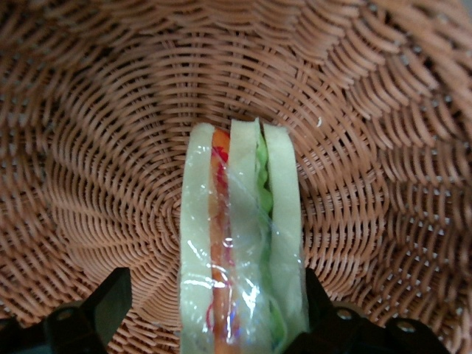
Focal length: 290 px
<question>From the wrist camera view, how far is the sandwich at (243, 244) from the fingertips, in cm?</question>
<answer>Around 6.2 centimeters</answer>
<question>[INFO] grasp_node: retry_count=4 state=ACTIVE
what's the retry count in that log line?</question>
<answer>4</answer>
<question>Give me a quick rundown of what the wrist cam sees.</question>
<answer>A sandwich in clear plastic wrap sits between two black gripper fingers at the bottom of the frame. It has white bread with orange-red and green fillings. Behind it is a brown woven wicker basket that fills most of the view.</answer>
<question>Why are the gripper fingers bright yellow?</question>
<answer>They aren't, they're black.</answer>
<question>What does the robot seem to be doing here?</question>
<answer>It looks like it's picking a wrapped sandwich from a basket or placing it in one.</answer>
